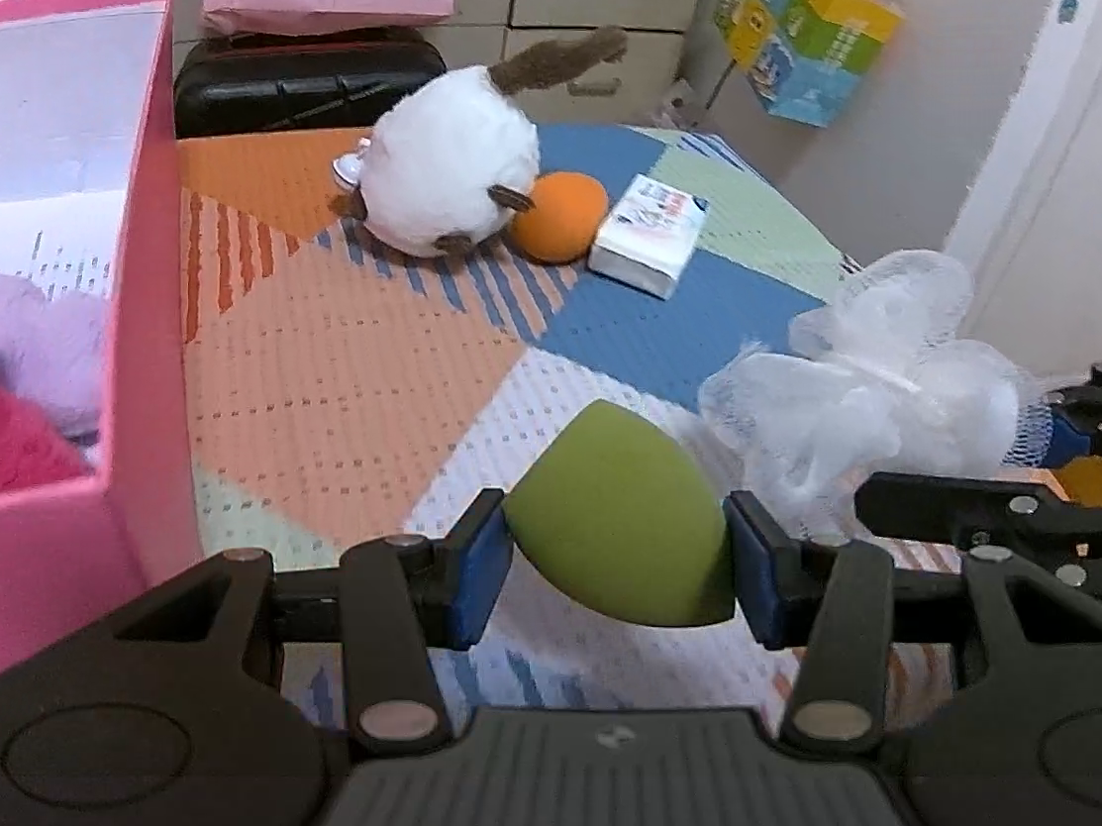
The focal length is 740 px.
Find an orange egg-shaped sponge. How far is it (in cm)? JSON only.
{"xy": [567, 201], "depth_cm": 32.8}
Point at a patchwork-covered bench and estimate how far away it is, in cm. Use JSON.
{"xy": [365, 356], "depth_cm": 27.2}
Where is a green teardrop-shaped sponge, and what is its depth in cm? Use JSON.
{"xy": [617, 545], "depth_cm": 13.3}
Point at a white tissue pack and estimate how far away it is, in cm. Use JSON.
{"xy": [646, 236], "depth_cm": 33.6}
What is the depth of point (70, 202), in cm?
29.0
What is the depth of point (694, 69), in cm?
125.0
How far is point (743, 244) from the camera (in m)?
0.399
